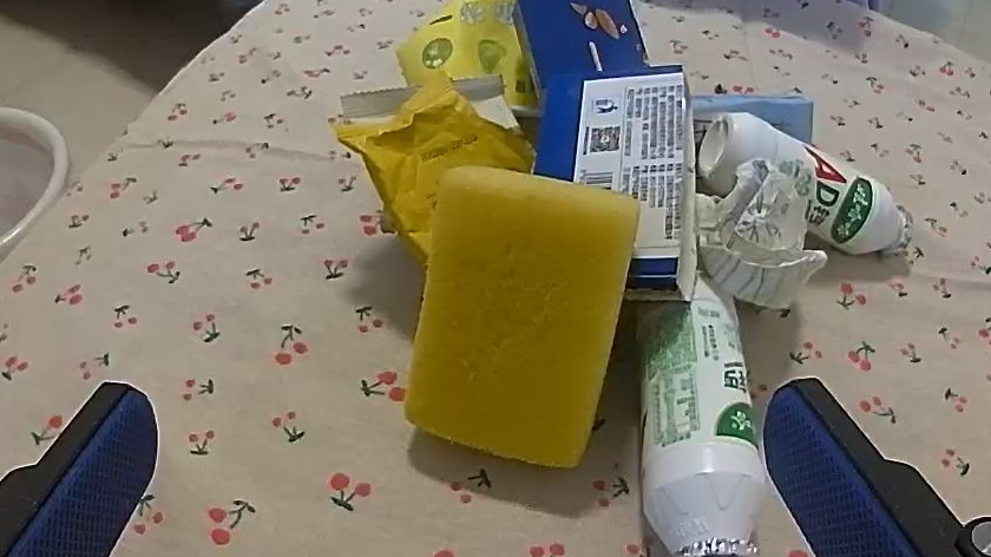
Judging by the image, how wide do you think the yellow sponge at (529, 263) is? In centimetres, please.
5.9 centimetres
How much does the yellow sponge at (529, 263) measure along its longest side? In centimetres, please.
8.7 centimetres
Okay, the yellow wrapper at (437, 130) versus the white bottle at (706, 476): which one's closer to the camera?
the white bottle
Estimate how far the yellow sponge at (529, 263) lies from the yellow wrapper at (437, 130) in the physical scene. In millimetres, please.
93 millimetres
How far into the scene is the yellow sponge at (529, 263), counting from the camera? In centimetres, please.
21.5 centimetres
